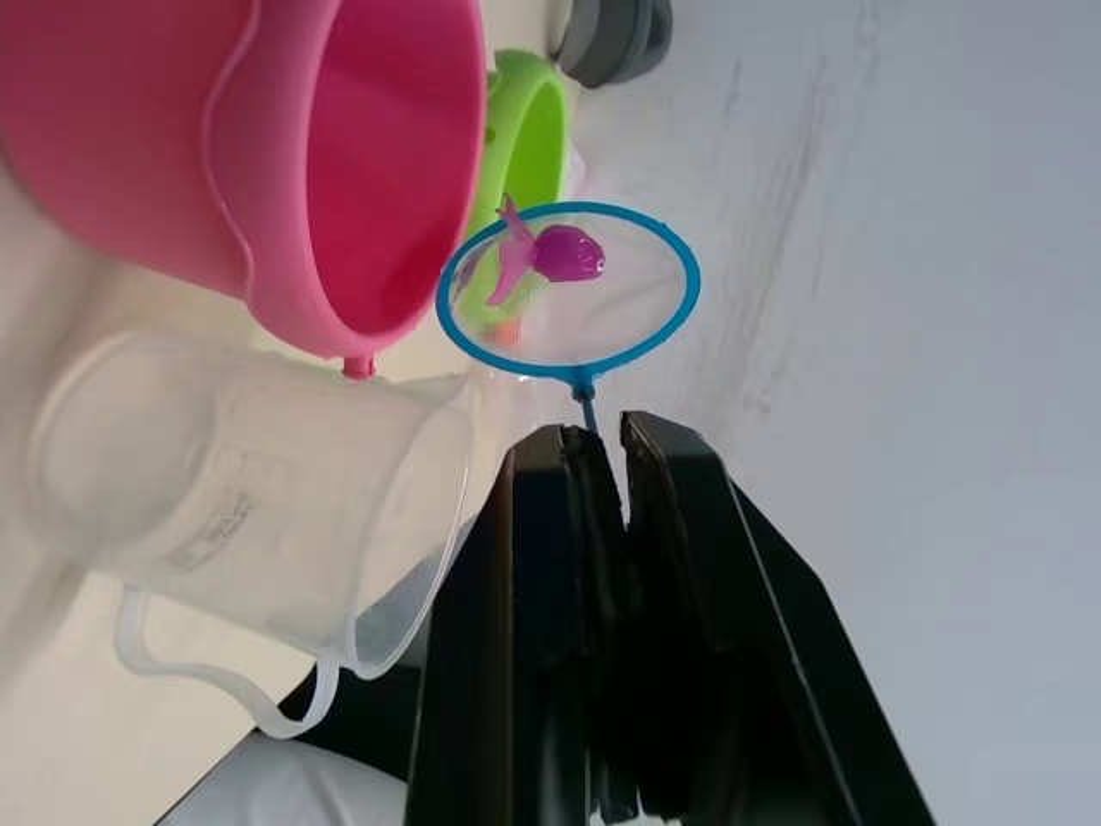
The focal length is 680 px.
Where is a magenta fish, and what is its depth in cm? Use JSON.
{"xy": [554, 253], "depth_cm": 19.3}
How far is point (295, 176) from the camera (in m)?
0.14
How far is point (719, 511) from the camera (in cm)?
6.8
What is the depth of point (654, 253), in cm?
19.5
